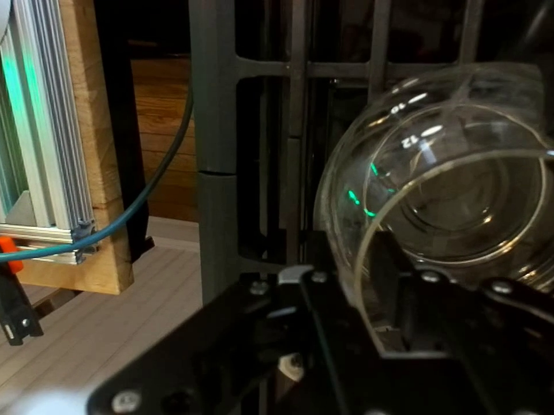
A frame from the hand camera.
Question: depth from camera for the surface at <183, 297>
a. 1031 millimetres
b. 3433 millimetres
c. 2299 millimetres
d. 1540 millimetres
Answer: a. 1031 millimetres

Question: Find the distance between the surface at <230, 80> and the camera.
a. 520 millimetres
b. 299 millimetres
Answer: b. 299 millimetres

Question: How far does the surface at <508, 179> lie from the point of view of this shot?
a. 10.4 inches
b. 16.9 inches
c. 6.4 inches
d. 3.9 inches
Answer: a. 10.4 inches

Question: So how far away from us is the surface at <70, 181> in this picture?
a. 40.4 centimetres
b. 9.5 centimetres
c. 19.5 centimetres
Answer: a. 40.4 centimetres

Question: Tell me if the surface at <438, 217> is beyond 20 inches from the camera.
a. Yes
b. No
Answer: b. No

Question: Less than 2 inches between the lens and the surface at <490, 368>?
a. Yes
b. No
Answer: b. No

